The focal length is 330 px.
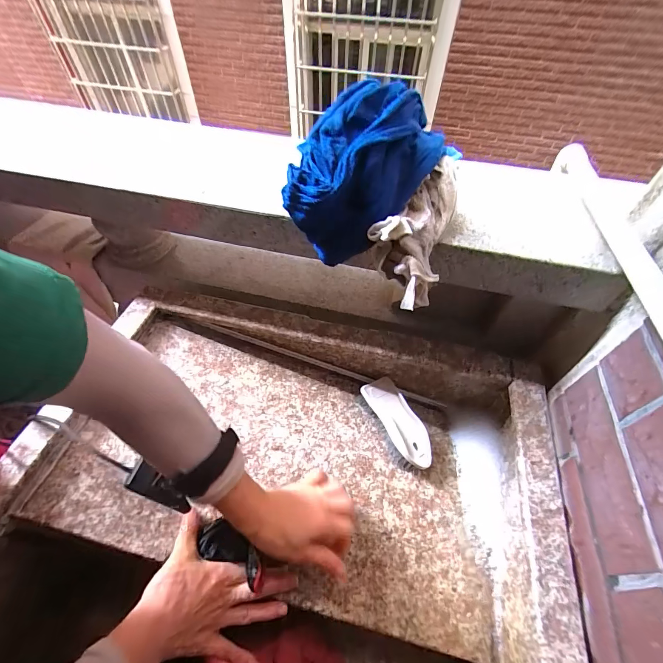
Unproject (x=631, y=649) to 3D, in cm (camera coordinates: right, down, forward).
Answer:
(22.2, 23.6, 24.8)

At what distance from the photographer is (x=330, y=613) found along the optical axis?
372 millimetres

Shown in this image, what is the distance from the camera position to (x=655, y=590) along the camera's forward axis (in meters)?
0.245

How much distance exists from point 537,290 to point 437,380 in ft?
0.593

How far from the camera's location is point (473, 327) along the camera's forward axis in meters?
0.480

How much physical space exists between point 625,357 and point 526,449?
0.468 ft

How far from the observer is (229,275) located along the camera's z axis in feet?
1.987

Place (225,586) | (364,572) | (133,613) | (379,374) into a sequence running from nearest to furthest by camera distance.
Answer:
(133,613)
(225,586)
(364,572)
(379,374)

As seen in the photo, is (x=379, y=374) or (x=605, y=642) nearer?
(x=605, y=642)

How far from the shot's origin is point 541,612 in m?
0.296

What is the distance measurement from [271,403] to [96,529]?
0.239 m

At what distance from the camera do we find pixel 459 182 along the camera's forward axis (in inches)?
19.00

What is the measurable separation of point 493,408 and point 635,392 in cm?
22.3

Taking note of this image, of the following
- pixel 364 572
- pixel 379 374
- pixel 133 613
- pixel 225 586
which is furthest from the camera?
pixel 379 374

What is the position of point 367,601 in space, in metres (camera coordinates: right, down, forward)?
(0.041, 0.310, 0.385)

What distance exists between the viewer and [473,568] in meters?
0.428

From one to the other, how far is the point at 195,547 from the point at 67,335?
11.02 inches

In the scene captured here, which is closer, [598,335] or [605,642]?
[605,642]

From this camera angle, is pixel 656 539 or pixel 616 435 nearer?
pixel 656 539

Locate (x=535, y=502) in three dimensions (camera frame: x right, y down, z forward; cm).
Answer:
(21.3, 17.9, 35.0)

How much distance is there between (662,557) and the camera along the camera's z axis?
0.804 ft

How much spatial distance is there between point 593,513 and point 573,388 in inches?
5.17

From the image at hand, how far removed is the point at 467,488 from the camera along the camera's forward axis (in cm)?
48.3
